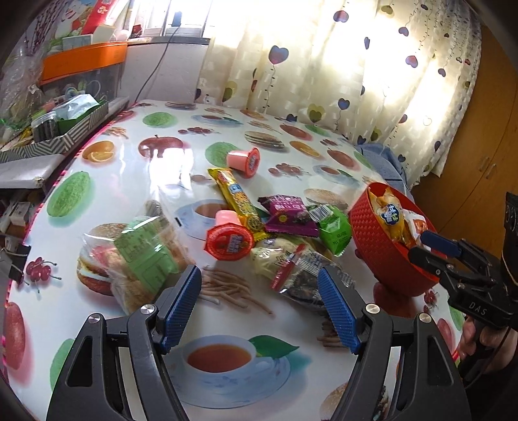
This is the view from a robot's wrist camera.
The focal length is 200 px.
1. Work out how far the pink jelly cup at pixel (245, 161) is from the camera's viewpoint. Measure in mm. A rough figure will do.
Somewhere near 281 mm.
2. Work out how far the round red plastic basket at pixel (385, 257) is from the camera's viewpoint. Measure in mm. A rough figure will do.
Somewhere near 218 mm.
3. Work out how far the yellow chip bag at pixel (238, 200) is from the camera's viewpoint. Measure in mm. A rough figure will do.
Somewhere near 229 mm.
